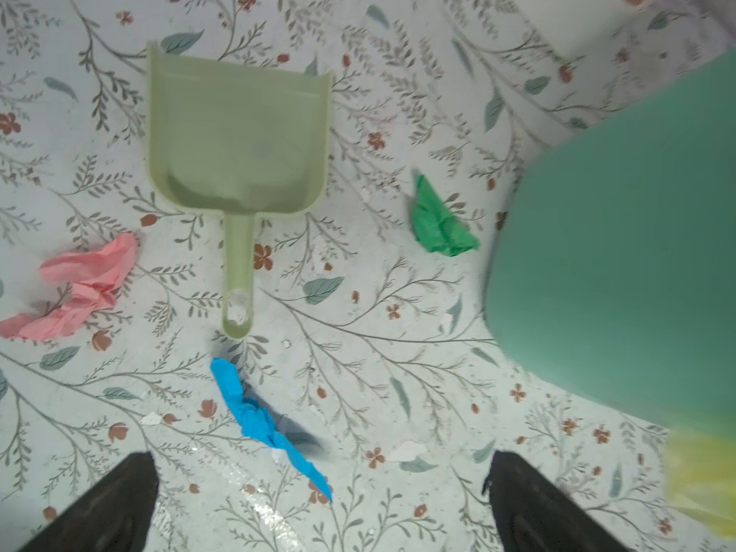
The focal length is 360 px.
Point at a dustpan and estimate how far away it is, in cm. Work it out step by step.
Location: (237, 134)
Edge pixels: (157, 189), (316, 200)
Span in the image = √((316 - 157)² + (200 - 189)²) = 159 px
Real span ≈ 11.1 cm
Depth = focal length × real span / span in the image = 360 × 11.1 / 159 = 25.1 cm
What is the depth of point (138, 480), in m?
0.088
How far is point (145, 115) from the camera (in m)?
0.241
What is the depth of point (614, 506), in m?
0.316
